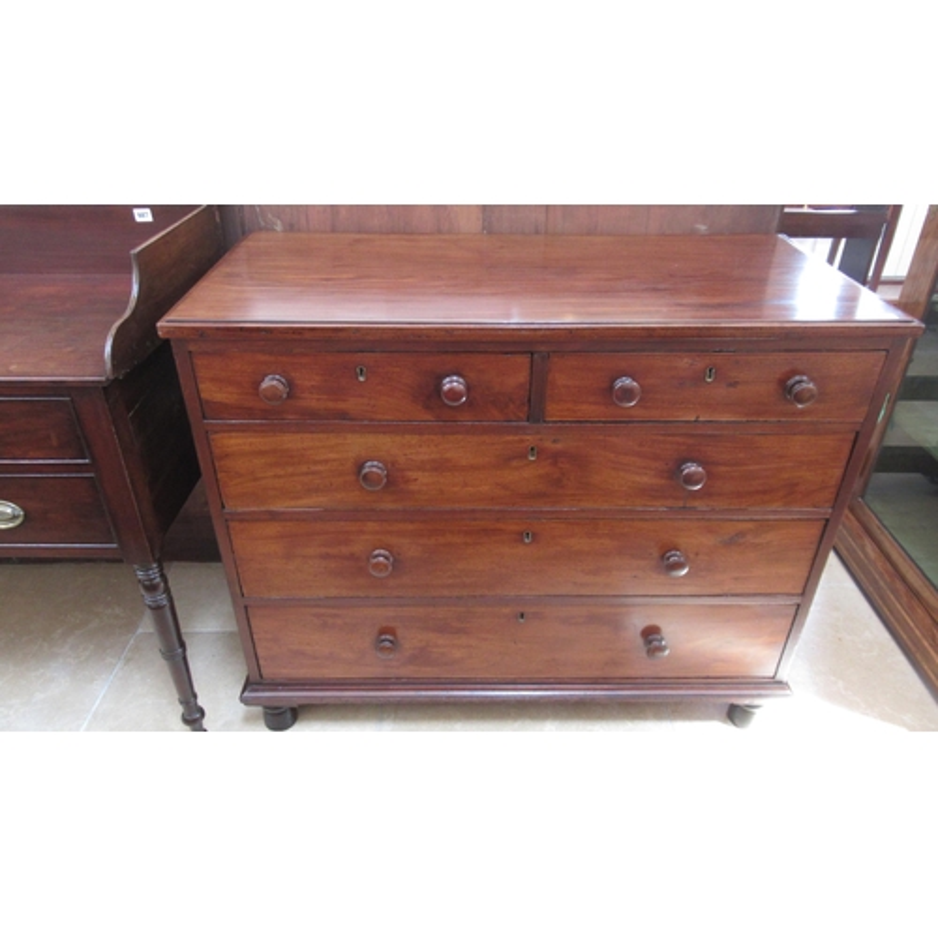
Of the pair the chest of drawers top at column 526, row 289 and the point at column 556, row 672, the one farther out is the point at column 556, row 672.
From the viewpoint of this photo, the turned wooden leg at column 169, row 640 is 1.7 m away.
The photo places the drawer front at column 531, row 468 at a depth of 1.6 m.
